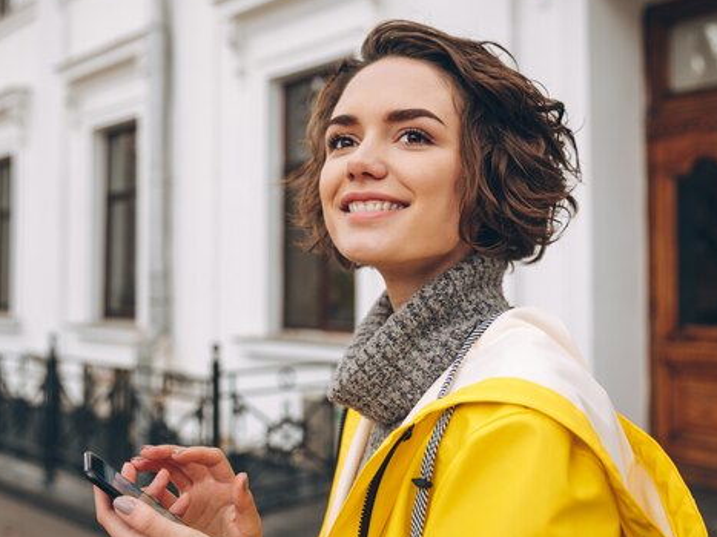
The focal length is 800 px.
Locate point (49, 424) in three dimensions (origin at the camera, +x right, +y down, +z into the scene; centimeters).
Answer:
(-248, 125, 644)

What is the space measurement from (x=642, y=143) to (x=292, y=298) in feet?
11.4

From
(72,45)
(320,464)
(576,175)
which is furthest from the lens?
(72,45)

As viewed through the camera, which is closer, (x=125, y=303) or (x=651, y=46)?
(x=651, y=46)

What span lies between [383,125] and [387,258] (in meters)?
0.24

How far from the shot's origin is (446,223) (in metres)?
1.39

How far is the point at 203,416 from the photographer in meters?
5.73

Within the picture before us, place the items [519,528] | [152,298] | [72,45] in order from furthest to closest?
[72,45]
[152,298]
[519,528]

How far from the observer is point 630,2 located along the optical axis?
543cm

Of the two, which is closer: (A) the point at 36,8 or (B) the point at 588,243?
(B) the point at 588,243

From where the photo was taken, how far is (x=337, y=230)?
1456mm

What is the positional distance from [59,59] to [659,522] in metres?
10.2

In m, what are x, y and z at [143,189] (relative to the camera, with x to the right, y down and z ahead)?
(-2.24, -0.83, 8.34)

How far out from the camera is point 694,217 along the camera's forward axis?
17.8 ft

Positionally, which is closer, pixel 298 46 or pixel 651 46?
pixel 651 46

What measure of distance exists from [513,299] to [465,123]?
4056 millimetres

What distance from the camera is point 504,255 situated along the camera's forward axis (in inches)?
59.1

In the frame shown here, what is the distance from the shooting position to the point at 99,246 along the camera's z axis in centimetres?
963

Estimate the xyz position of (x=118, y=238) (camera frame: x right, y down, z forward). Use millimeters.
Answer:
(-2858, -358, 9540)

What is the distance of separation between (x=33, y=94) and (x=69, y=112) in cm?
114

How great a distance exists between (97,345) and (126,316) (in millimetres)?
459

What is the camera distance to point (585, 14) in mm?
5042

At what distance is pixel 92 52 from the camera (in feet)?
29.9
